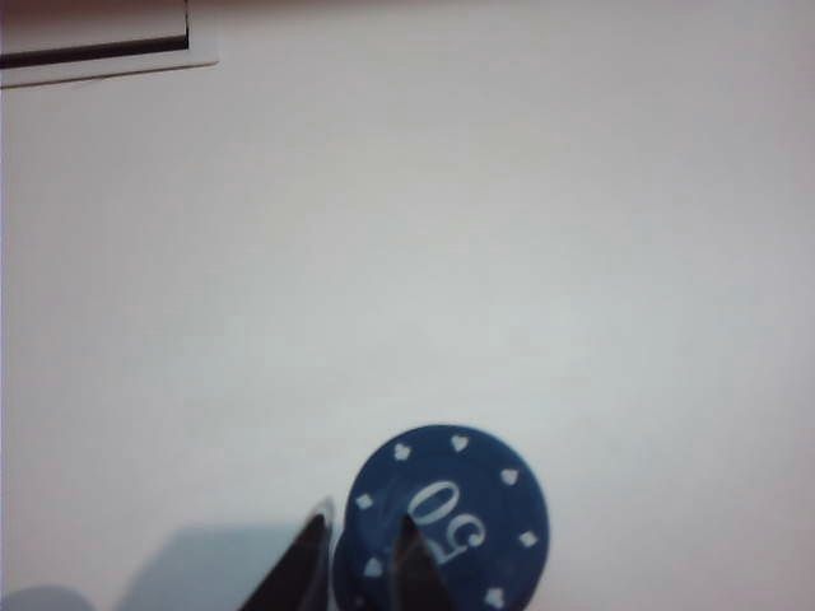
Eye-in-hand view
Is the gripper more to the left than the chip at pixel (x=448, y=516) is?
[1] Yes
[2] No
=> [1]
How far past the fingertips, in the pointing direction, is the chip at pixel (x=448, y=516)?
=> 15 mm
